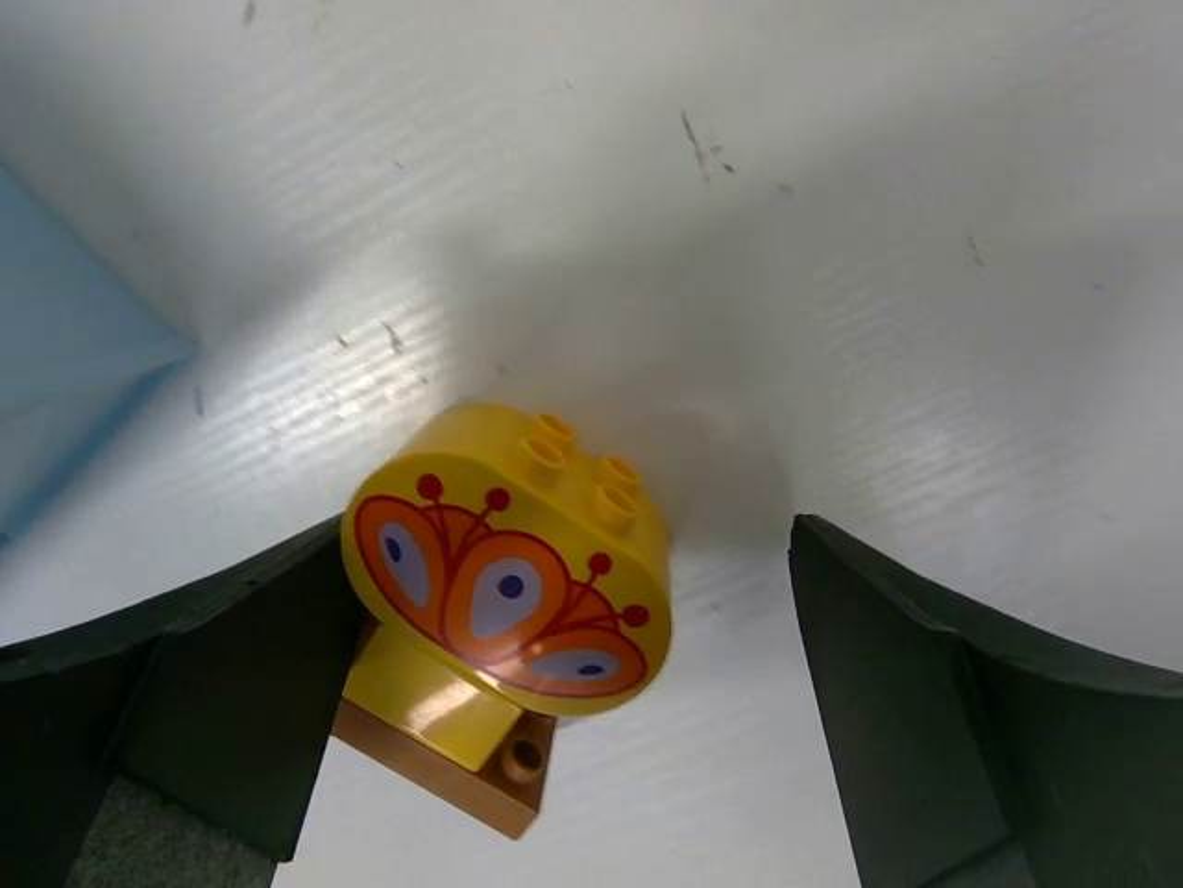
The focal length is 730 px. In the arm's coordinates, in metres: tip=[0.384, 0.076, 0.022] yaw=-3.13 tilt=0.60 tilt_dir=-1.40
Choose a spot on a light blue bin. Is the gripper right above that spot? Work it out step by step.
Light blue bin: at (65, 361)
Spot straight below the gripper: (579, 532)
Offset right in the image ~ -0.084 m
Offset up in the image ~ 0.039 m
Image right, in the arm's axes = (cos(yaw), sin(yaw)) = (cos(-3.13), sin(-3.13)) = (-1.000, -0.012)
Image up, in the arm's axes = (-sin(yaw), cos(yaw)) = (0.012, -1.000)
Move = offset right * image right + offset up * image up = -0.084 * (-1.000, -0.012) + 0.039 * (0.012, -1.000) = (0.084, -0.038) m
Goal = tip + move = (0.384, 0.076) + (0.084, -0.038) = (0.468, 0.038) m
Distance to move = sqrt(0.084**2 + (-0.038)**2) = 0.092 m
Lined up (within 0.02 m)? 0.092 >= 0.02, so no
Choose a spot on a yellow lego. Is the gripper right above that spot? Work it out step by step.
Yellow lego: at (509, 565)
Spot straight below the gripper: (579, 532)
Offset right in the image ~ -0.006 m
Offset up in the image ~ 0.009 m (measured parallel to the ground, though from here the point appears below the landing spot)
Image right, in the arm's axes = (cos(yaw), sin(yaw)) = (cos(-3.13), sin(-3.13)) = (-1.000, -0.012)
Image up, in the arm's axes = (-sin(yaw), cos(yaw)) = (0.012, -1.000)
Move = offset right * image right + offset up * image up = -0.006 * (-1.000, -0.012) + 0.009 * (0.012, -1.000) = (0.006, -0.009) m
Goal = tip + move = (0.384, 0.076) + (0.006, -0.009) = (0.390, 0.067) m
Distance to move = sqrt(0.006**2 + (-0.009)**2) = 0.011 m
Lined up (within 0.02 m)? 0.011 < 0.02, so yes
